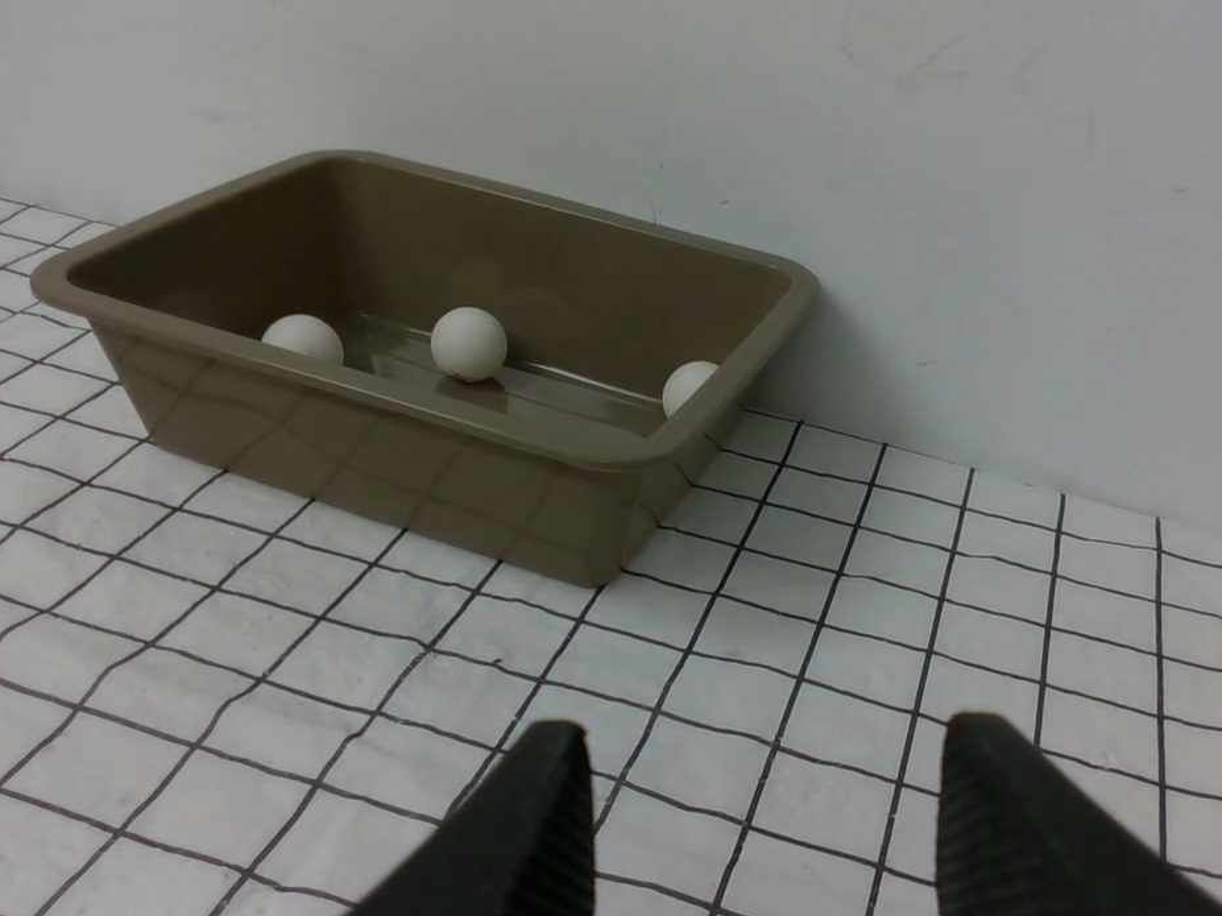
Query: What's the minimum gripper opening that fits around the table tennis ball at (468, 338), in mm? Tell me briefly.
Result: To grasp the table tennis ball at (468, 338), the gripper must open about 38 mm.
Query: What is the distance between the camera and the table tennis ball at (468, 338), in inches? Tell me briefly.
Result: The table tennis ball at (468, 338) is at a depth of 23.6 in.
